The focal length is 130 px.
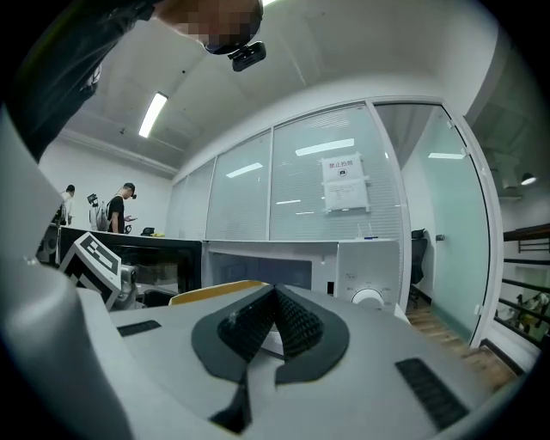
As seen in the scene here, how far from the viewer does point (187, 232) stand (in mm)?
2002

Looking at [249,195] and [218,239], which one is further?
[218,239]

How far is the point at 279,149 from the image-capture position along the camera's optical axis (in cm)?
126.2

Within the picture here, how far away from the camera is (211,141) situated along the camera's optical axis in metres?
2.09

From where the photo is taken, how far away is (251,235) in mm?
1271

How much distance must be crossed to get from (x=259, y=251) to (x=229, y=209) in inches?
53.79

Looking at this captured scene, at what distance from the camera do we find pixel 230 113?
196.8 cm

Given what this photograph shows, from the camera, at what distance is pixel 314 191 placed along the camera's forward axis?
1.01 meters

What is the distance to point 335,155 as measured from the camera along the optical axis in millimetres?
965

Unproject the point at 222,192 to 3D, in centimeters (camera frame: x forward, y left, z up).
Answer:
(162.8, 71.4, 36.9)

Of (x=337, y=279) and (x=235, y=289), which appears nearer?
(x=337, y=279)

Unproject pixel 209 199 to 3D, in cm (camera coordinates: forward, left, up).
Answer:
(176.2, 97.4, 30.7)

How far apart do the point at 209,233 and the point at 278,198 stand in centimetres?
111.0

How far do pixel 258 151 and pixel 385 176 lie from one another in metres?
1.29

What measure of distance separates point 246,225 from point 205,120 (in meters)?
2.71

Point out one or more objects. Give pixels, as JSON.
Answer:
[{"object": "glass partition", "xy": [301, 198]}]

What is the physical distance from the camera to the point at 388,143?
743 mm
